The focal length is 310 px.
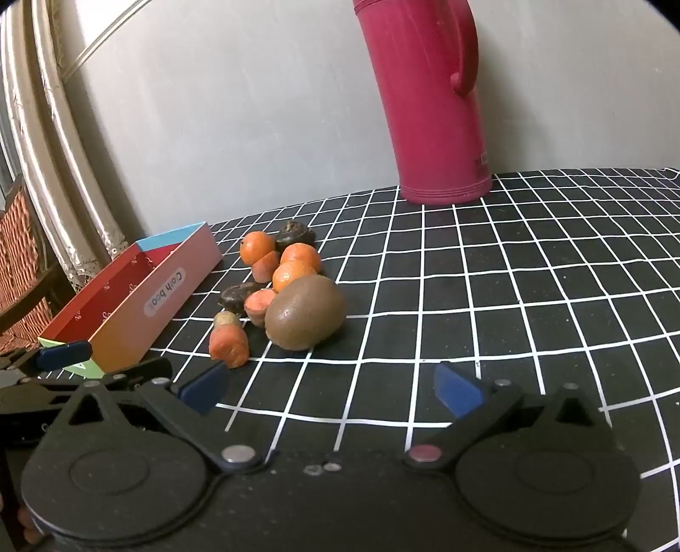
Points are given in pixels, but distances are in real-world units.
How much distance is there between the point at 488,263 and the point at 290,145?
38.7 cm

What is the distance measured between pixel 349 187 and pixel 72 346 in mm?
456

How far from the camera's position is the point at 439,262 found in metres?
0.272

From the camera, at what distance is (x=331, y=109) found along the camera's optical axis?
0.443 m

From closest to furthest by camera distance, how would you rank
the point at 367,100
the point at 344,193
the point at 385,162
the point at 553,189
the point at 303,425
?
the point at 303,425, the point at 553,189, the point at 367,100, the point at 385,162, the point at 344,193

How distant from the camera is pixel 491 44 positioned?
31.4 centimetres

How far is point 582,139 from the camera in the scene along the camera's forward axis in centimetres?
34.6

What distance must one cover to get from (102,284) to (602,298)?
57.7cm

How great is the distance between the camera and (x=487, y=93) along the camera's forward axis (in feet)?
1.193

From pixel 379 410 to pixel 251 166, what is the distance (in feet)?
1.631

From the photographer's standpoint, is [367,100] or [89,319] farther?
[367,100]

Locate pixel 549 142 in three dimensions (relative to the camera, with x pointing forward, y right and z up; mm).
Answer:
(372, 340, 229)

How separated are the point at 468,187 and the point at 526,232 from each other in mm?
108

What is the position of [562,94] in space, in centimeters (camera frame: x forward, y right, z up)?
(32.0, 35.2, 29.8)

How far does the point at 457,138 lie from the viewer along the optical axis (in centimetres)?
31.9

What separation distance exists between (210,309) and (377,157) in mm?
343

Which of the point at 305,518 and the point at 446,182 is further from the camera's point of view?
the point at 446,182

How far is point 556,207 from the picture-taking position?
29.3 cm

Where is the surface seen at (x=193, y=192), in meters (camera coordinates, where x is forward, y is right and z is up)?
(0.592, -0.293, 0.200)

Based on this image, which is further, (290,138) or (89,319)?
(290,138)

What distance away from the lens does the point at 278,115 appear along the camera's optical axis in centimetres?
46.6

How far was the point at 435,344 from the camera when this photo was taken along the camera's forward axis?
7.75 inches

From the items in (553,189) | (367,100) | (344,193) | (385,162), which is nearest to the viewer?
(553,189)
